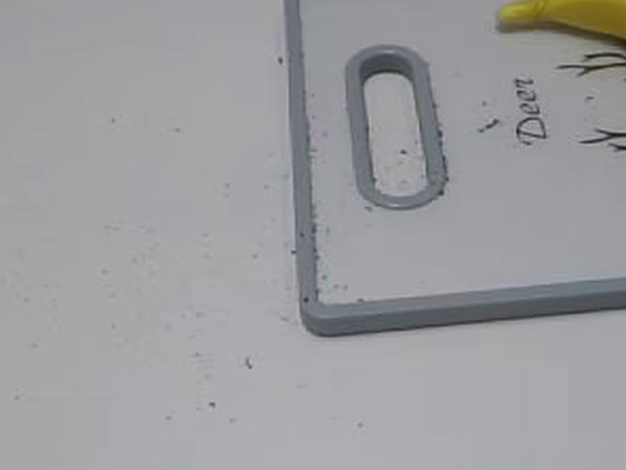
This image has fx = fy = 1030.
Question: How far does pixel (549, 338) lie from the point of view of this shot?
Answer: approx. 39.6 centimeters

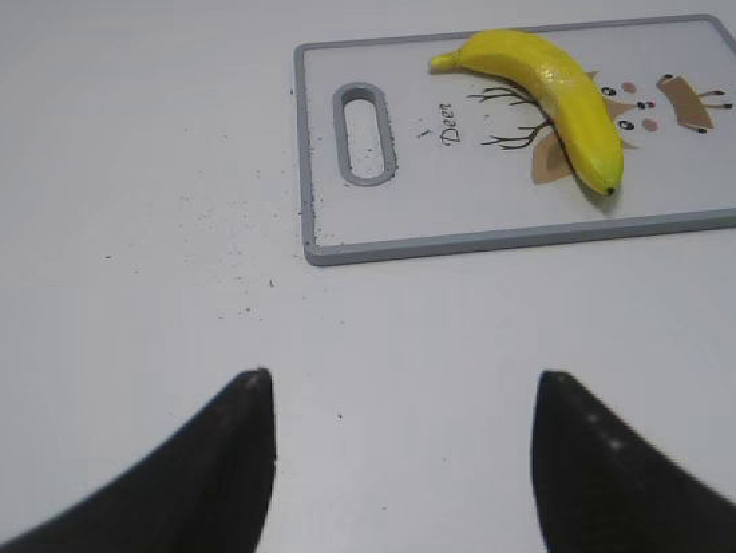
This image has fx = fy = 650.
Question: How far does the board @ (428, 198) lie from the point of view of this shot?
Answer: approx. 43.2 centimeters

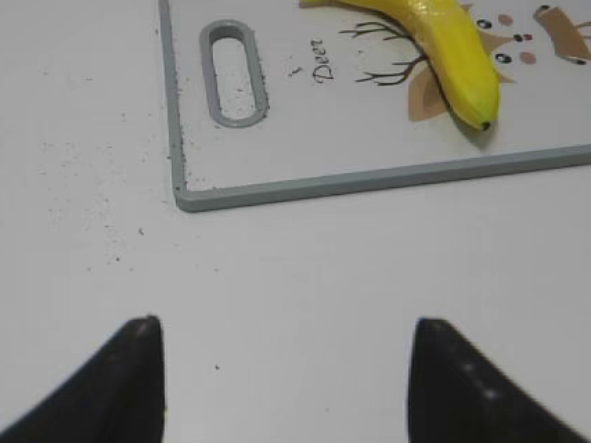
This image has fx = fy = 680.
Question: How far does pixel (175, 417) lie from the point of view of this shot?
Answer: approx. 33.4 centimeters

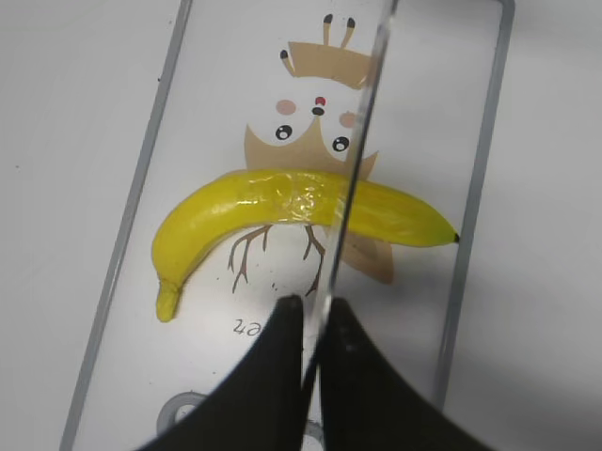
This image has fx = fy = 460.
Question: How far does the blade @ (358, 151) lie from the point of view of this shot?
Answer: approx. 29.2 centimeters

